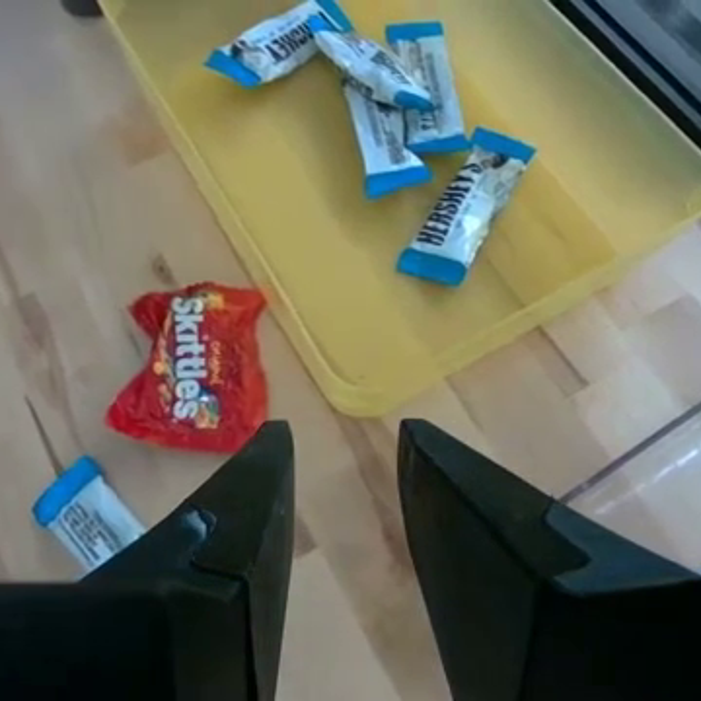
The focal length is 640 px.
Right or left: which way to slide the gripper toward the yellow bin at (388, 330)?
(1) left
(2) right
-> (2)
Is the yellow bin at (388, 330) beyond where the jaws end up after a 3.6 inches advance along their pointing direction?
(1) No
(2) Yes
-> (2)
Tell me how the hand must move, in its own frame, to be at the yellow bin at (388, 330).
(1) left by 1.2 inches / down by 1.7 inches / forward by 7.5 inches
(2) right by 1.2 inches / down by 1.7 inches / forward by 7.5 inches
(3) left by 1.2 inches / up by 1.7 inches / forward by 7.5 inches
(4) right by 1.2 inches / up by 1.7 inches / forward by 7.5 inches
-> (2)
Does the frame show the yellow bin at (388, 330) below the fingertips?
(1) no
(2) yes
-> (1)
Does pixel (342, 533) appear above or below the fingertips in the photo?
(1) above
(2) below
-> (2)
